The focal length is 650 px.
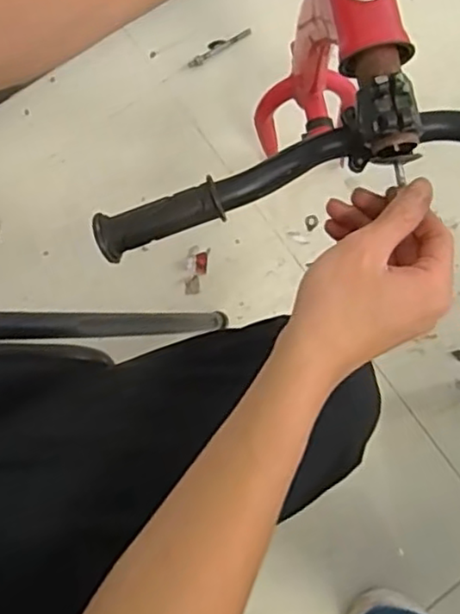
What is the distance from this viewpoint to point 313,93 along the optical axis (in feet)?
2.29

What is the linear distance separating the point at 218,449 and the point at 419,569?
0.65 meters

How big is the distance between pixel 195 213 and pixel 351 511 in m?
0.61

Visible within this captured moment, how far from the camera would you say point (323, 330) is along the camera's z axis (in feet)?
1.15

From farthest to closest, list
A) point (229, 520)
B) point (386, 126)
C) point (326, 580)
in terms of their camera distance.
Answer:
point (326, 580)
point (386, 126)
point (229, 520)

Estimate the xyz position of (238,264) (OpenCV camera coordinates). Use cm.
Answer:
(1.2, -6.3, 93.4)

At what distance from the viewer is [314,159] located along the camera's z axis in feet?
1.45

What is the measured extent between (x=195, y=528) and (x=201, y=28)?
2.740 ft

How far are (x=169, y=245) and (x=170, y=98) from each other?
23.3cm

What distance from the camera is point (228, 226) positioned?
93.5 cm

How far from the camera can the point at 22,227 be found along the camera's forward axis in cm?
95.7

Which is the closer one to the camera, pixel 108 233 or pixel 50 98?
pixel 108 233

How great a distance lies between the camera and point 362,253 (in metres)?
0.35

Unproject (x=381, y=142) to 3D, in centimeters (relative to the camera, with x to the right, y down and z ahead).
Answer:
(9.0, -9.8, 37.8)

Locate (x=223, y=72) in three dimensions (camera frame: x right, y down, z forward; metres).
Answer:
(-0.010, -0.361, 0.964)

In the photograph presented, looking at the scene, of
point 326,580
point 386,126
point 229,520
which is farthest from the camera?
point 326,580

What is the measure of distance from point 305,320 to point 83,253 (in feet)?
2.16

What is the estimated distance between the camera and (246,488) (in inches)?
12.97

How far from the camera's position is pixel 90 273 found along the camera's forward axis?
95.3 cm

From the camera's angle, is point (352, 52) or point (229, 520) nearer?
point (229, 520)

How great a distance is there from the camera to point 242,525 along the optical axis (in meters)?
0.32

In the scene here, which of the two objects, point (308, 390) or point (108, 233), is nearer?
point (308, 390)

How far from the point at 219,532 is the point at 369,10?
0.30 metres
